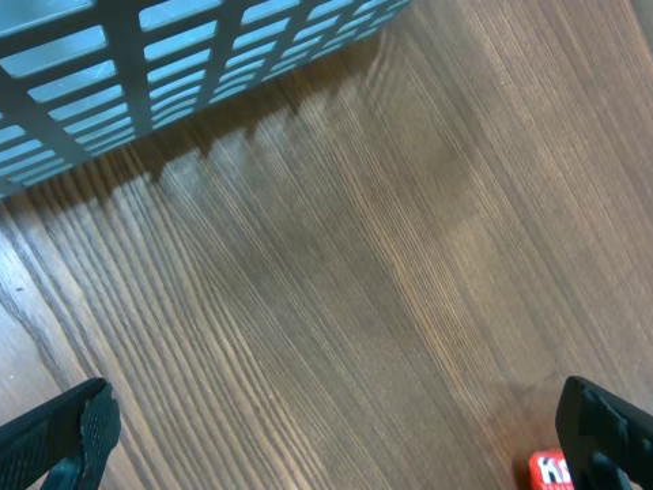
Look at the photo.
In the image from the wrist camera, what shift lines the gripper up on the red snack packet? [millimeters] 172 to the right and 248 down
From the tips of the fingers, how far forward along the approach axis is the red snack packet? [millimeters] Digits only. 174
